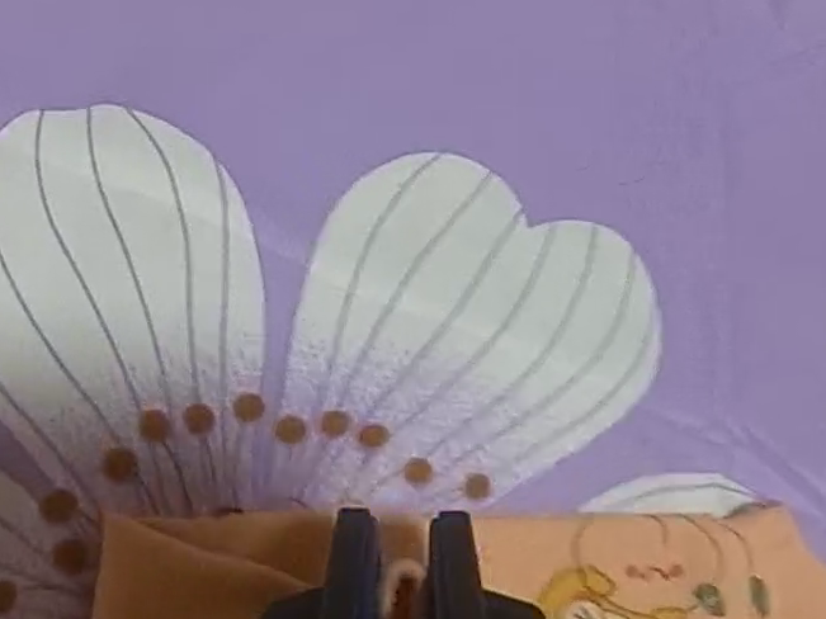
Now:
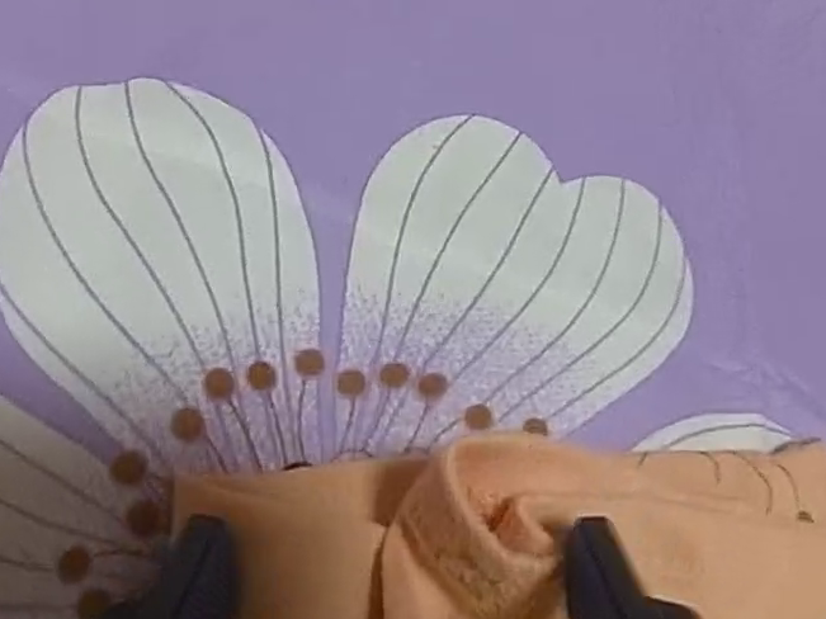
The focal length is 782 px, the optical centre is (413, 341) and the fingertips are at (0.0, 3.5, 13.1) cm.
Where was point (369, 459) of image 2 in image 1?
[302, 509]
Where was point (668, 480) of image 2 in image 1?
[611, 543]
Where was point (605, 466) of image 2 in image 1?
[546, 527]
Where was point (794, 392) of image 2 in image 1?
[760, 451]
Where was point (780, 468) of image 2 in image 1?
[734, 533]
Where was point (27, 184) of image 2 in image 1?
out of view
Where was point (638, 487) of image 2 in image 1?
[578, 550]
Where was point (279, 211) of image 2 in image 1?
[231, 249]
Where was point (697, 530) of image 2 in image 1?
[636, 596]
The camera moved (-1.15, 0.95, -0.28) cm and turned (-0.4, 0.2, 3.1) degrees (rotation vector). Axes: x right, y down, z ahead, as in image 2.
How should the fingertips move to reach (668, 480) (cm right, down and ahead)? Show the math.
Same point in image 1: (611, 543)
Lens distortion: small
Without the rotation = (611, 543) rotated by (0.4, -0.2, -3.1) degrees = (618, 526)
Shift in x = 618 - 668 = -50 px
Pixels from centre = 618 - 413 = 205 px
Depth = (focal length * move right - pixels from centre * move ahead) / shift = (782 * (-1.15) - 205 * (-0.28)) / (-50) = (-899.3 - (-57.4)) / (-50) = -841.9 / (-50) = 16.8 cm
Right of the camera: about 5.7 cm
Down from the camera: about 3.1 cm
Offset = (right, down, depth) - fingertips = (5.7, 3.1, 16.8) - (0.0, 3.5, 13.1) = (5.7, -0.4, 3.7) cm
Between the fingers? no
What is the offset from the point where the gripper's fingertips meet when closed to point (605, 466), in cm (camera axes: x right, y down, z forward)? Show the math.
Same point in image 1: (546, 527)
Lens distortion: small
Without the rotation = (546, 527) rotated by (0.4, -0.2, -3.1) degrees = (553, 514)
Shift in x = 553 - 605 = -52 px
Pixels from centre = 553 - 413 = 140 px
Depth = (focal length * move right - pixels from centre * move ahead) / shift = (782 * (-1.15) - 140 * (-0.28)) / (-52) = (-899.3 - (-39.2)) / (-52) = -860.1 / (-52) = 16.5 cm
Right of the camera: about 4.2 cm
Down from the camera: about 2.7 cm
Offset = (right, down, depth) - fingertips = (4.2, 2.7, 16.5) - (0.0, 3.5, 13.1) = (4.2, -0.8, 3.4) cm
Between the fingers? no
